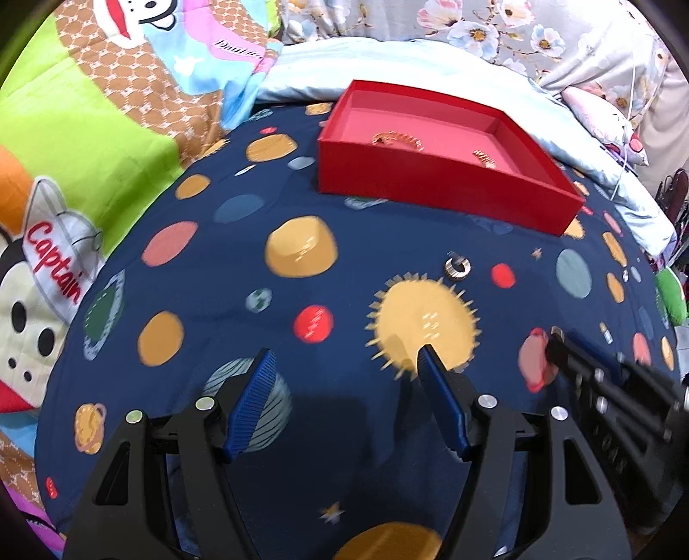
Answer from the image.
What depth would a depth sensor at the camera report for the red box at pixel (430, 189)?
19 centimeters
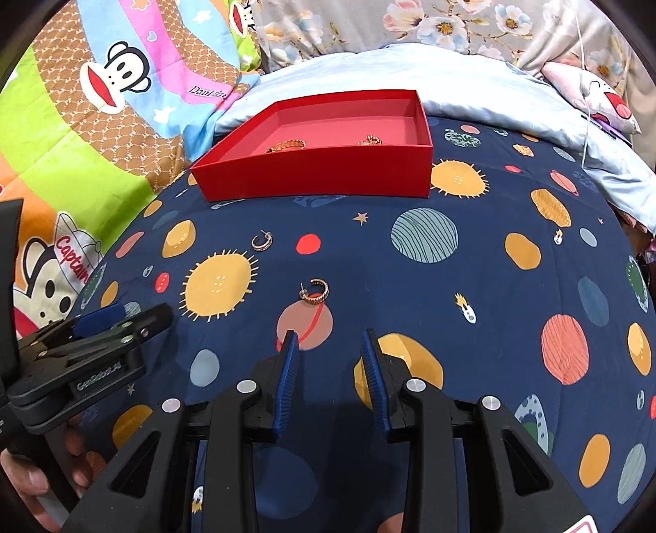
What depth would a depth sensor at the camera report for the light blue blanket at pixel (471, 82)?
42 centimeters
